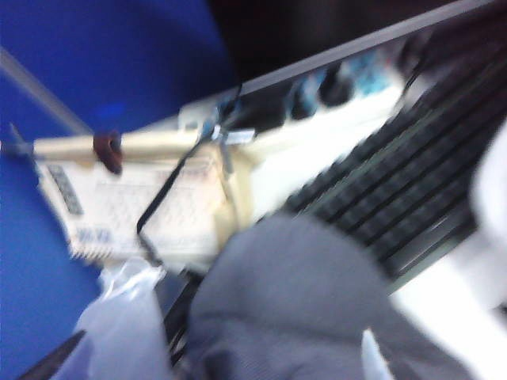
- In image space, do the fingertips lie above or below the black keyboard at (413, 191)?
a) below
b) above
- a
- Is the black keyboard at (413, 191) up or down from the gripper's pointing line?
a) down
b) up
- a
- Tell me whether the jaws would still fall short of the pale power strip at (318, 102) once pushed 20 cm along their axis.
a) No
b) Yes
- b
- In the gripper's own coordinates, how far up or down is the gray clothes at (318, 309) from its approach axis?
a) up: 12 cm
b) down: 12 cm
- b
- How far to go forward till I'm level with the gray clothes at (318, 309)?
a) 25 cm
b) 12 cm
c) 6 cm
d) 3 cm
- b
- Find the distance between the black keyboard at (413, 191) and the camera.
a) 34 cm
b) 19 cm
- a
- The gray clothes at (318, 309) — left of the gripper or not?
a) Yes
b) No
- b
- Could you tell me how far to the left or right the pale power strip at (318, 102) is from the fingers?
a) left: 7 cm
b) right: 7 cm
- b
